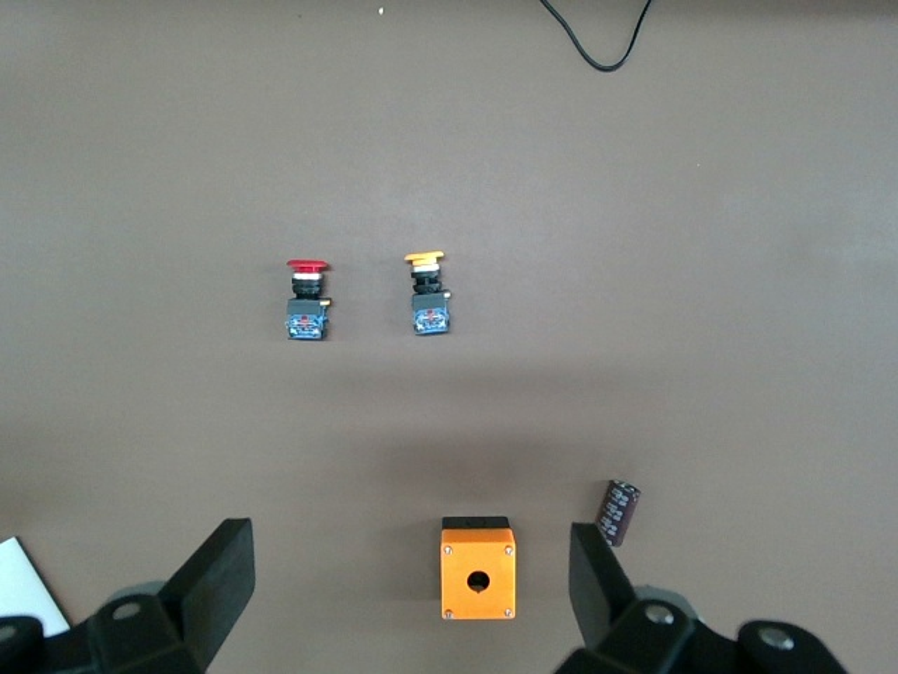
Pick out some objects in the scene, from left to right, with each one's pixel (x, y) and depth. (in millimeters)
yellow push button switch: [477, 553], 519 mm
black cylindrical capacitor: [613, 518], 560 mm

